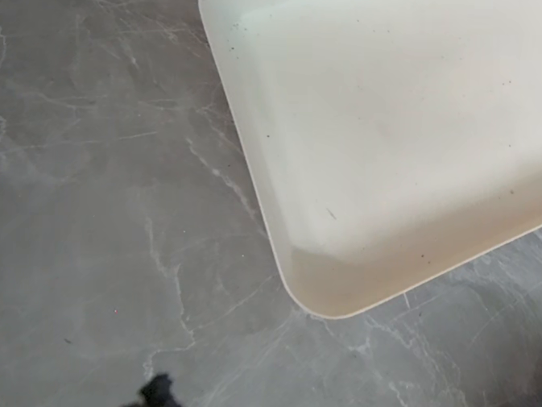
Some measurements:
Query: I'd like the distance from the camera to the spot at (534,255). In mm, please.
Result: around 290 mm
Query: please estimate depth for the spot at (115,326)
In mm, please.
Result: around 310 mm
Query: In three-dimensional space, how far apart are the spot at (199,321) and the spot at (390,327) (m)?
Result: around 0.095 m
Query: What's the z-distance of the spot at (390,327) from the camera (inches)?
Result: around 11.5 in
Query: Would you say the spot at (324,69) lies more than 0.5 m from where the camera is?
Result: no
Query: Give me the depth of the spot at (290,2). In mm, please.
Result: around 338 mm
